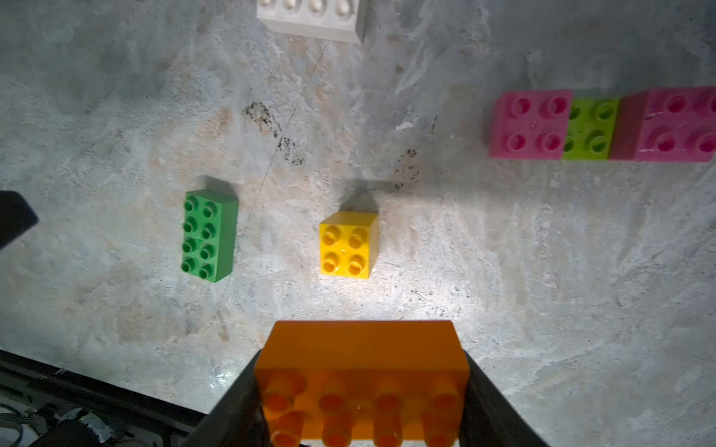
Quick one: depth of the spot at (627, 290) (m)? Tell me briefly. The spot at (627, 290) sits 0.169 meters from the camera.
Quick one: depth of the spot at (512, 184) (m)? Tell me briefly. The spot at (512, 184) sits 0.168 meters from the camera.
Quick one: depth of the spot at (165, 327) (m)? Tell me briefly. The spot at (165, 327) sits 0.248 meters from the camera.
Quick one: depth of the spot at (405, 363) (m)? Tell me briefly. The spot at (405, 363) sits 0.073 meters from the camera.
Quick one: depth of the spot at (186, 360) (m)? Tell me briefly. The spot at (186, 360) sits 0.252 meters from the camera.
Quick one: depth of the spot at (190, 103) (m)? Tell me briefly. The spot at (190, 103) sits 0.194 meters from the camera.
